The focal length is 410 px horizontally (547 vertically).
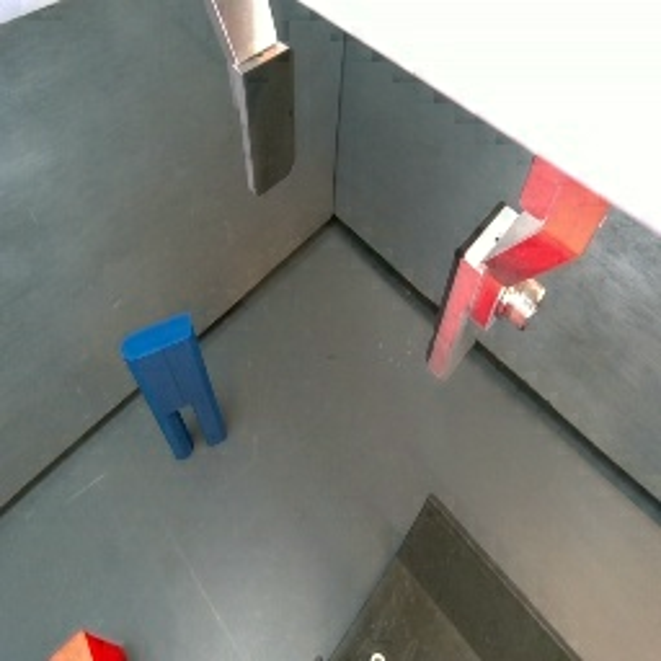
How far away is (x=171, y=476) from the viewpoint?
29.9 centimetres

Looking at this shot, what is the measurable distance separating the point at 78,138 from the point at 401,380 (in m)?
0.284

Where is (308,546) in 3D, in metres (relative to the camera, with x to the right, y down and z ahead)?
(-0.010, 0.109, 0.275)

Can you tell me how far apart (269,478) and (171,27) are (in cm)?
28.2

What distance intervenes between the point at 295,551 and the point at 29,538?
0.610ft

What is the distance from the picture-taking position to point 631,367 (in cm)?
28.4

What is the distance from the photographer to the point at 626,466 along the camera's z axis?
285mm

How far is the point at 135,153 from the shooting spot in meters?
0.316

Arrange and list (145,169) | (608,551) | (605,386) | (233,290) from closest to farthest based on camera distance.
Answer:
(608,551)
(605,386)
(145,169)
(233,290)

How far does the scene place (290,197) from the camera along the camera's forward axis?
0.387 metres

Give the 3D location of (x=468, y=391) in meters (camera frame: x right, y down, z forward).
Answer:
(0.119, 0.035, 0.329)

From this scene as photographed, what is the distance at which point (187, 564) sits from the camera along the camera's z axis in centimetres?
27.1

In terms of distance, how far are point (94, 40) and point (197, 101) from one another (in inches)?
3.09

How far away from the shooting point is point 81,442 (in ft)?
1.021

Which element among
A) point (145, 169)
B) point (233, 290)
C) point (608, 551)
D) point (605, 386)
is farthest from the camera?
point (233, 290)

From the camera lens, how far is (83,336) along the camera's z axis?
0.993 ft

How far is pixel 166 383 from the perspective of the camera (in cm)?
24.7

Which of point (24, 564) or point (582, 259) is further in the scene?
point (582, 259)

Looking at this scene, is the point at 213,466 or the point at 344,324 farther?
the point at 344,324

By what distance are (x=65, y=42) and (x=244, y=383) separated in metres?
0.229

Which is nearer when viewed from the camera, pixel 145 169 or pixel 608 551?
pixel 608 551

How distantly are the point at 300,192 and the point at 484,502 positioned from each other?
25.9 cm

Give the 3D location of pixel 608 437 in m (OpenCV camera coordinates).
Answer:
(0.207, 0.057, 0.290)
